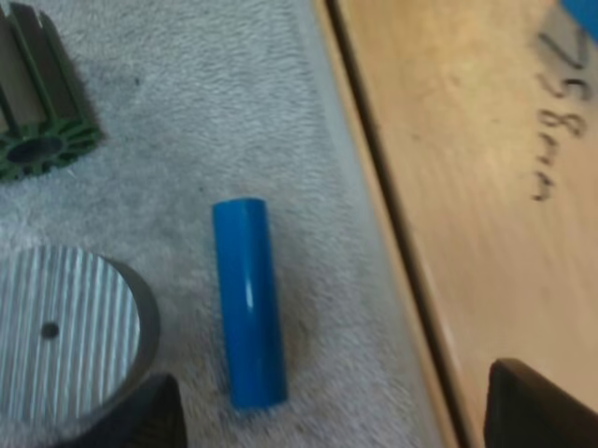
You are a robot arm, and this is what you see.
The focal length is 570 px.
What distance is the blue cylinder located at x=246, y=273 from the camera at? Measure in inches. about 6.8 inches
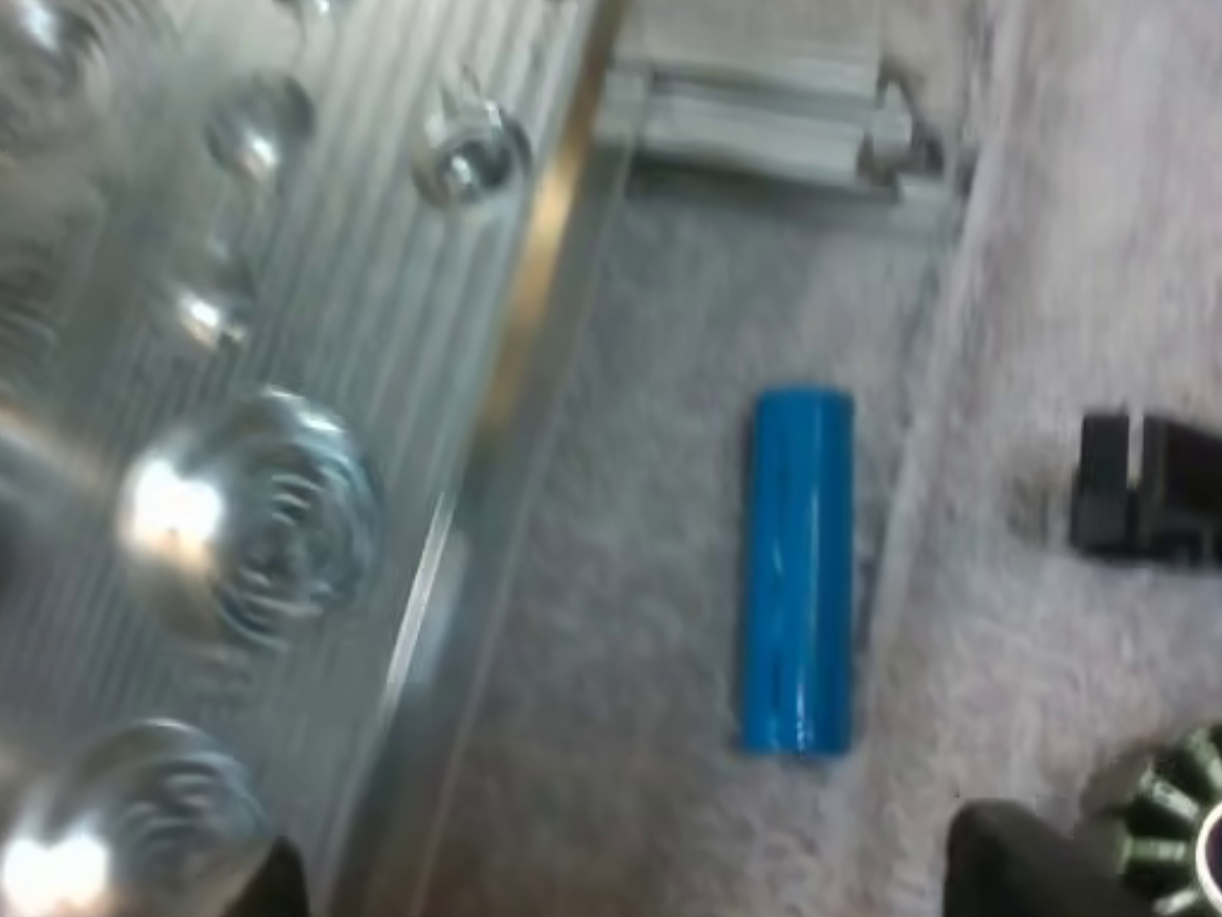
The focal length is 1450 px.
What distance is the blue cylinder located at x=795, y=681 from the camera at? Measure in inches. about 9.3 inches
